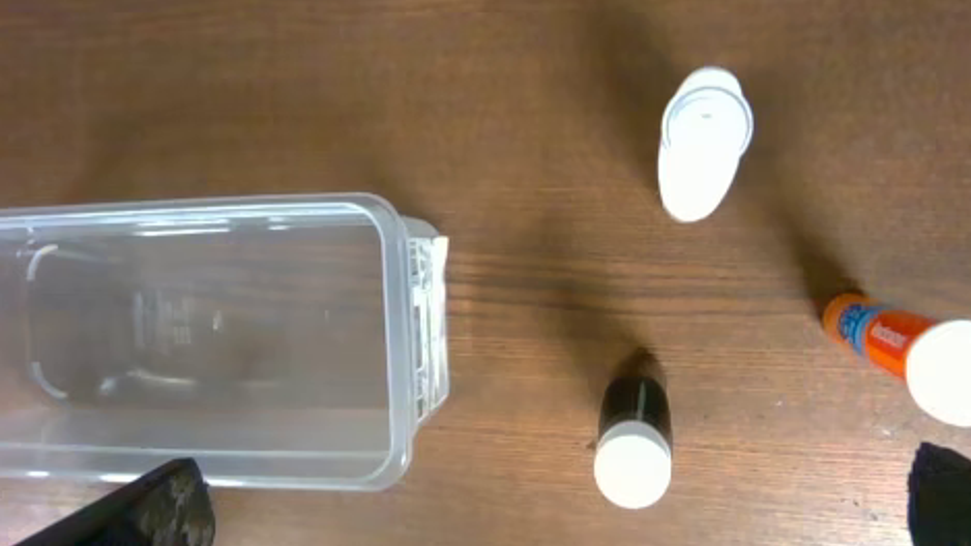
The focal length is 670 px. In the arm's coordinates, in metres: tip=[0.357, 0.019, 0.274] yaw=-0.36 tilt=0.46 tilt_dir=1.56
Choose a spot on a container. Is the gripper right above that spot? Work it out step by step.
Container: pixel (112, 338)
Spot straight below the gripper: (620, 312)
Gap right in the image: about -0.326 m
Gap up in the image: about -0.025 m
Image right, in the arm's axes = (cos(yaw), sin(yaw)) = (cos(-0.36), sin(-0.36)) = (0.936, -0.352)
Image up, in the arm's axes = (-sin(yaw), cos(yaw)) = (0.352, 0.936)
Move = gap right * image right + gap up * image up = -0.326 * (0.936, -0.352) + (-0.025) * (0.352, 0.936) = (-0.314, 0.091) m
Target = tip + move = (0.357, 0.019) + (-0.314, 0.091) = (0.043, 0.110) m
Length of the move = sqrt((-0.314)^2 + 0.091^2) = 0.327 m
Lined up (within 0.02 m)? 0.327 >= 0.02, so no
